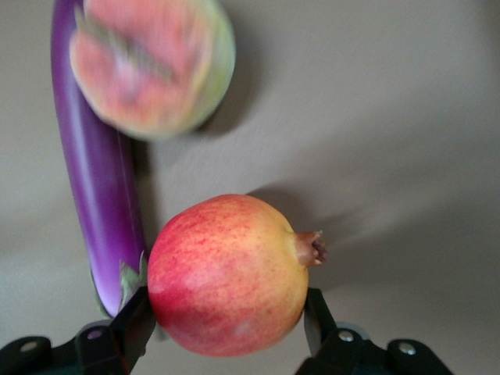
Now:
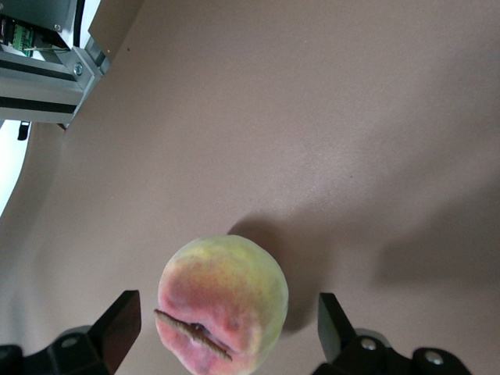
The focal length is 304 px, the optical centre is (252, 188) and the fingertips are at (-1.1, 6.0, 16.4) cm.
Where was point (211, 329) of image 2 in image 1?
[154, 39]
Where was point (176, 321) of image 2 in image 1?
[108, 28]
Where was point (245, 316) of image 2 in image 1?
[199, 29]
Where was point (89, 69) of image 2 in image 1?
out of view
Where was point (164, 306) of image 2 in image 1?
[95, 7]
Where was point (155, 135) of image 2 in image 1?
out of view
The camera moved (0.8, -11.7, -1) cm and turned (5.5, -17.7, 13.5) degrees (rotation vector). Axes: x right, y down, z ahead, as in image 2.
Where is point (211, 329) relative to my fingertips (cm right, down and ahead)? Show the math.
In image 1: (154, 39)
Lens distortion: small
Corrected for the turn = (154, 39) rotated by (-5.5, 17.7, -13.5) degrees = (227, 95)
Shift in y = 95 - 329 = -234 px
Pixels from centre = 95 - 188 = -93 px
Depth = (focal length × move down - pixels from centre × move ahead) / shift = (304 × (-11.7) - (-93) × (-1)) / (-234) = (-3556.8 - 93) / (-234) = -3649.8 / (-234) = 15.6 cm
Right of the camera = (x - centre x) × depth / focal length = (211 - 252) × 15.6 / 304 = -2.1 cm
Down from the camera = (y - centre y) × depth / focal length = (329 - 188) × 15.6 / 304 = 7.2 cm
From the fingertips = (right, down, depth) - fingertips = (-2.1, 7.2, 15.6) - (-1.1, 6.0, 16.4) = (-1.0, 1.2, -0.8) cm
Between the fingers? maybe
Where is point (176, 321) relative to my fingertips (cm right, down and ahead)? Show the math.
In image 1: (108, 28)
Lens distortion: small
Corrected for the turn = (108, 28) rotated by (-5.5, 17.7, -13.5) degrees = (189, 99)
Shift in y = 99 - 321 = -222 px
Pixels from centre = 99 - 188 = -89 px
Depth = (focal length × move down - pixels from centre × move ahead) / shift = (304 × (-11.7) - (-89) × (-1)) / (-222) = (-3556.8 - 89) / (-222) = -3645.8 / (-222) = 16.4 cm
Right of the camera = (x - centre x) × depth / focal length = (176 - 252) × 16.4 / 304 = -4.1 cm
Down from the camera = (y - centre y) × depth / focal length = (321 - 188) × 16.4 / 304 = 7.2 cm
From the fingertips = (right, down, depth) - fingertips = (-4.1, 7.2, 16.4) - (-1.1, 6.0, 16.4) = (-3.0, 1.2, 0.0) cm
Between the fingers? maybe
